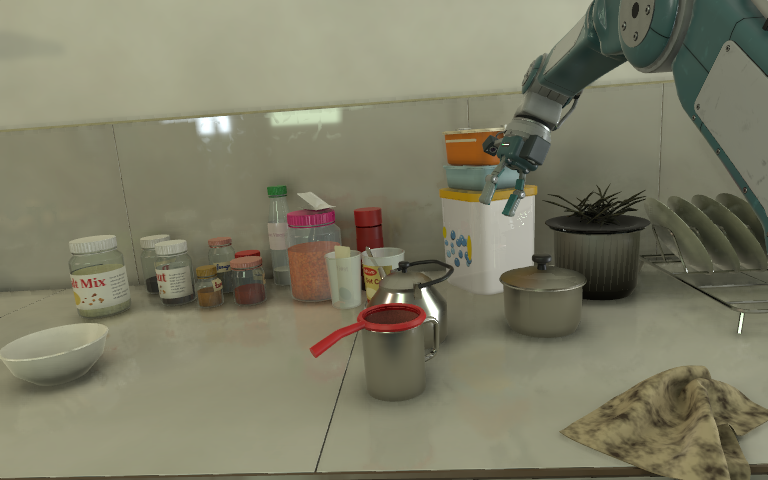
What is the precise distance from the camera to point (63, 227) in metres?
1.217

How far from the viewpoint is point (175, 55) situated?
112.7cm

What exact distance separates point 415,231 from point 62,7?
3.058 feet

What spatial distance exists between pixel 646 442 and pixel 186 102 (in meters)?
1.088

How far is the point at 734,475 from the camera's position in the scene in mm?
451

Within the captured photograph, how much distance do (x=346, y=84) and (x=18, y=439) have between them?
2.802 ft

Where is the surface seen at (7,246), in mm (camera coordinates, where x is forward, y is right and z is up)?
(1237, -923, -16)

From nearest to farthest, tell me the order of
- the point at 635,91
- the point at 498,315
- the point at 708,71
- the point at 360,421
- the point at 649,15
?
the point at 708,71 → the point at 649,15 → the point at 360,421 → the point at 498,315 → the point at 635,91

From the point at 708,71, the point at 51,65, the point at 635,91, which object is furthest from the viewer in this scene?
the point at 51,65

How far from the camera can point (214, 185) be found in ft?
3.848

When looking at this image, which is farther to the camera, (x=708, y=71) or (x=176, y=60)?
(x=176, y=60)

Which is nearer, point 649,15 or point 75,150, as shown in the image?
point 649,15

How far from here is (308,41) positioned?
110.3 centimetres

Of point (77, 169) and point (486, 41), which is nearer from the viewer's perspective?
point (486, 41)

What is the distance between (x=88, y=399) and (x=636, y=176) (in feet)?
3.610

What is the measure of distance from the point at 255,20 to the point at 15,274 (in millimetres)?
861

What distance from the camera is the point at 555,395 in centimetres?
59.8

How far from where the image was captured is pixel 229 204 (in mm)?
1180

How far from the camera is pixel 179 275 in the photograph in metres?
1.040

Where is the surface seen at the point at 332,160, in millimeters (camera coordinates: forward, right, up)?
(1144, -117, 180)

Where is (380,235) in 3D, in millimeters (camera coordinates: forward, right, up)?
(1045, -7, 9)

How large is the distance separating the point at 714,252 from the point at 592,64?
20.83 inches

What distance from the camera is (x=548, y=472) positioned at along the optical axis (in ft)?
1.538
